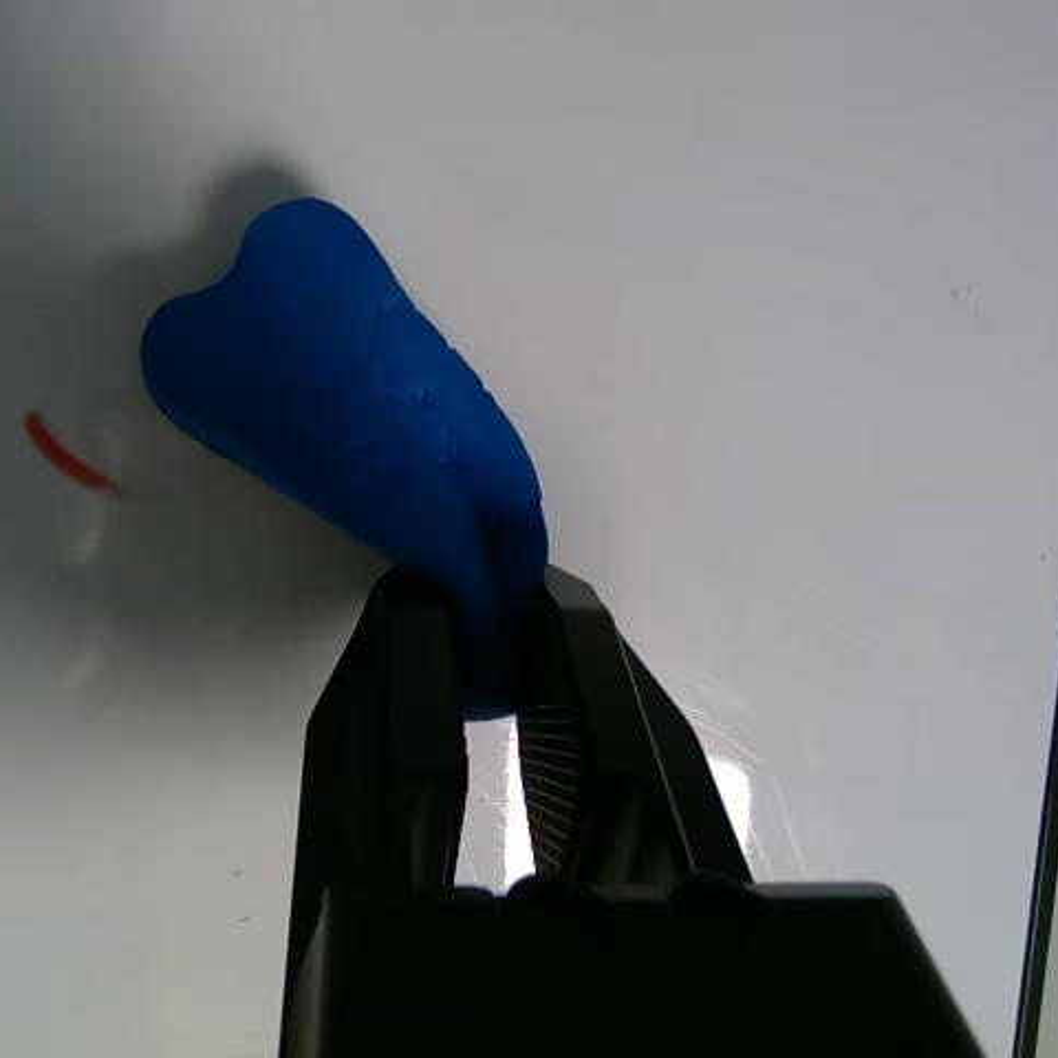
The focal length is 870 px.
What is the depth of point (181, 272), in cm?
13.3
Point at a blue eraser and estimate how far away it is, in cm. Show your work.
Location: (353, 441)
Endpoints: (223, 280), (534, 592)
Size in the image = sqrt((534 - 223)^2 + (592 - 280)^2) = 441 px
Actual size ≈ 6.0 cm
Depth = focal length * actual size / size in the image = 870 * 6.0 / 441 = 11.8 cm
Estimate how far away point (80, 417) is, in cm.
13.4
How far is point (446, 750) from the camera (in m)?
0.086
